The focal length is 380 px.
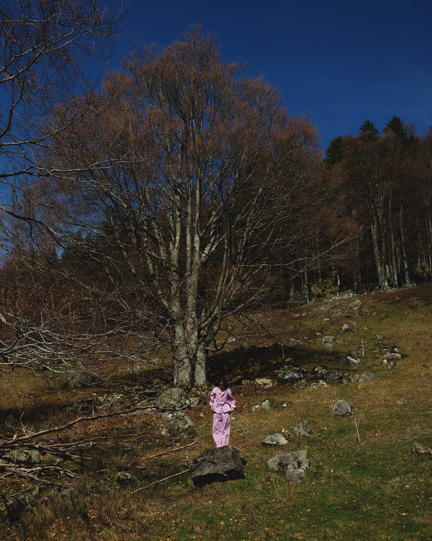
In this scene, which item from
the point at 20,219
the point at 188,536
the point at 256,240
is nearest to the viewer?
the point at 188,536

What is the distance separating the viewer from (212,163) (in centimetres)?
1685

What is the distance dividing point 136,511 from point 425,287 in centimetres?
2585

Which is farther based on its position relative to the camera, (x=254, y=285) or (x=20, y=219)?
(x=254, y=285)

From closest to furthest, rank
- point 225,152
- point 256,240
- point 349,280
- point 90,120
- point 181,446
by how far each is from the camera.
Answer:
point 181,446 < point 90,120 < point 225,152 < point 256,240 < point 349,280

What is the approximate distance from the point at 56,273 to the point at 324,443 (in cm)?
748

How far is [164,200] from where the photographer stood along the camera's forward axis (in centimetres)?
1693

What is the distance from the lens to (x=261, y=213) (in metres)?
17.8

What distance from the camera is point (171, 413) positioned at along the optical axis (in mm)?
13122

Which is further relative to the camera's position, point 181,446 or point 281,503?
point 181,446

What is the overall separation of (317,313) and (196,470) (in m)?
20.0

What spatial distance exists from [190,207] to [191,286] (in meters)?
3.31

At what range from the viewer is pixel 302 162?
17.7 m

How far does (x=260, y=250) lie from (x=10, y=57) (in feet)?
43.4

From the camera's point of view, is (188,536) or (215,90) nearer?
(188,536)

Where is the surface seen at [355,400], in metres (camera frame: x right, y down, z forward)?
(4.66, 4.34, 12.78)

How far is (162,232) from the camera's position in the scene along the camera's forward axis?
65.7 feet

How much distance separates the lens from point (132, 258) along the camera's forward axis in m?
16.3

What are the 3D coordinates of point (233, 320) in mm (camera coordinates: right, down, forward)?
(863, 2533, 19365)

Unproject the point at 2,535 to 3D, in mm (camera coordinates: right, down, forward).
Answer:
(-3065, 3798, 5447)

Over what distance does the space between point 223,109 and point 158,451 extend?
1355 centimetres

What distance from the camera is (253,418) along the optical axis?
12433 mm

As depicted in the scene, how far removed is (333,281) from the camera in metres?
39.3
